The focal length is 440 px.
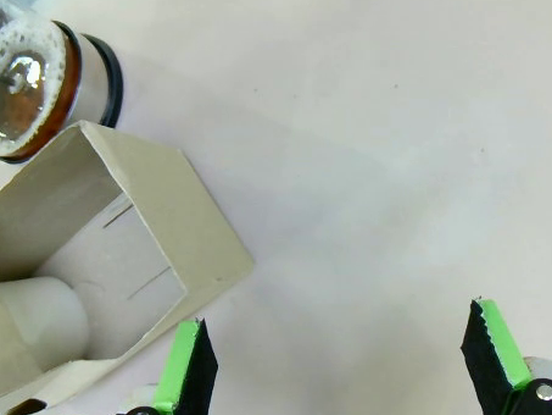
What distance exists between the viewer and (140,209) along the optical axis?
0.543 feet

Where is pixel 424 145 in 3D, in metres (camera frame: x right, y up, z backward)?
(0.080, 0.034, -0.229)

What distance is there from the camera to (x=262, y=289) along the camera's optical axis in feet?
0.805

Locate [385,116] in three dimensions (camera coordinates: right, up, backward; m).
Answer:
(0.060, 0.050, -0.235)

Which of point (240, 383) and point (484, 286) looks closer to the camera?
point (484, 286)

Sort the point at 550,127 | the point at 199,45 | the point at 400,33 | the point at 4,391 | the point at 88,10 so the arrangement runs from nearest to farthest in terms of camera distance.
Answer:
the point at 4,391 → the point at 550,127 → the point at 400,33 → the point at 199,45 → the point at 88,10

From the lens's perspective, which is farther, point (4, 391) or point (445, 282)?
point (445, 282)

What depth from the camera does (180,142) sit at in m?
0.263

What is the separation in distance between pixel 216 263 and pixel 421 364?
0.406ft

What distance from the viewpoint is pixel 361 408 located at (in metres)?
0.228

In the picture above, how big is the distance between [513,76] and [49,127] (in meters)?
0.268

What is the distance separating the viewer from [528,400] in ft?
0.256

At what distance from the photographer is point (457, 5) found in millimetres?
228

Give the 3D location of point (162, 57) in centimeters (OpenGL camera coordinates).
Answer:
(-7.4, 9.6, -27.0)

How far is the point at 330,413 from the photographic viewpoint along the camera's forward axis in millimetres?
232

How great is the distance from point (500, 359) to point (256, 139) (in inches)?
7.33

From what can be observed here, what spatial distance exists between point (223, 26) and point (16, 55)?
12.8 centimetres

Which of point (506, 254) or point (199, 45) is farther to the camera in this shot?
point (199, 45)

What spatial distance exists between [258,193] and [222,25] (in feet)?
0.362

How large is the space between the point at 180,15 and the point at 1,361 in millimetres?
229

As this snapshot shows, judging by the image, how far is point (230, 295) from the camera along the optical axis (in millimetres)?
249

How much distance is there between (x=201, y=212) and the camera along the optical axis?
0.223 metres

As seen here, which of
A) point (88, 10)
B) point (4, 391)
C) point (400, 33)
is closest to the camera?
point (4, 391)
